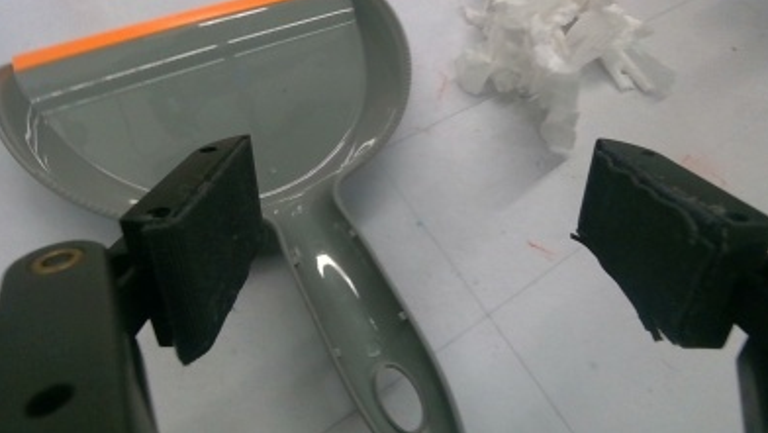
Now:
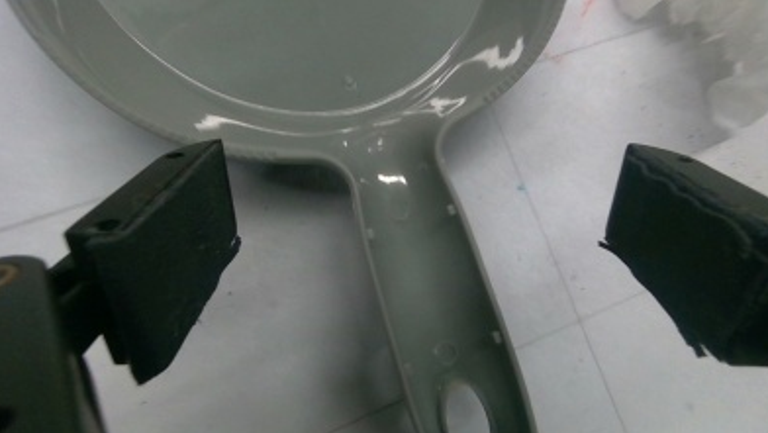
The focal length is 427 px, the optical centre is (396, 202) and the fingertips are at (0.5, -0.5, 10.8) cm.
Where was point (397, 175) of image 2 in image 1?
[314, 226]
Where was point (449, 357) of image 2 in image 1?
[376, 349]
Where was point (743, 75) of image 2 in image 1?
[554, 115]
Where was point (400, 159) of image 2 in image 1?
[314, 214]
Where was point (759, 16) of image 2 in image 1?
[546, 76]
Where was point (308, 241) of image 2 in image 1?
[257, 296]
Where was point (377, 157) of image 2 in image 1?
[298, 217]
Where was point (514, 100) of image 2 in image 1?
[400, 162]
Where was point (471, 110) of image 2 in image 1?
[359, 163]
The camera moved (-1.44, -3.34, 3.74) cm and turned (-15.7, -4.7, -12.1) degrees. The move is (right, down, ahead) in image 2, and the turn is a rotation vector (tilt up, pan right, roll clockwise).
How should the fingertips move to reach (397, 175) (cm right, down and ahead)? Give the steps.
In image 1: (314, 226)
Lens distortion: small
Corrected for the turn = (314, 226) rotated by (15.7, 4.7, 12.1) degrees = (357, 94)
Disparity in y = 94 - 175 = -81 px
Pixels from centre = 94 - 202 = -108 px
Depth = (focal length · move down - pixels from centre · move ahead) / disparity = (427 · (-3.34) - (-108) · 3.74) / (-81) = (-1426.18 - (-403.92)) / (-81) = -1022.26 / (-81) = 12.6 cm
Right of the camera = (x - centre x) · depth / focal length = (397 - 396) · 12.6 / 427 = 0.0 cm
Down from the camera = (y - centre y) · depth / focal length = (175 - 202) · 12.6 / 427 = -0.8 cm
Offset = (right, down, depth) - fingertips = (0.0, -0.8, 12.6) - (0.5, -0.5, 10.8) = (-0.5, -0.3, 1.8) cm
Would closing now pinch that exact spot? no
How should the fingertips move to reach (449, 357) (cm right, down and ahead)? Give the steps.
In image 1: (376, 349)
Lens distortion: small
Corrected for the turn = (376, 349) rotated by (15.7, 4.7, 12.1) degrees = (394, 224)
Disparity in y = 224 - 357 = -133 px
Pixels from centre = 224 - 202 = 22 px
Depth = (focal length · move down - pixels from centre · move ahead) / disparity = (427 · (-3.34) - 22 · 3.74) / (-133) = (-1426.18 - 82.28) / (-133) = -1508.46 / (-133) = 11.3 cm
Right of the camera = (x - centre x) · depth / focal length = (449 - 396) · 11.3 / 427 = 1.4 cm
Down from the camera = (y - centre y) · depth / focal length = (357 - 202) · 11.3 / 427 = 4.1 cm
Offset = (right, down, depth) - fingertips = (1.4, 4.1, 11.3) - (0.5, -0.5, 10.8) = (0.9, 4.6, 0.5) cm
Would closing now pinch that exact spot? no
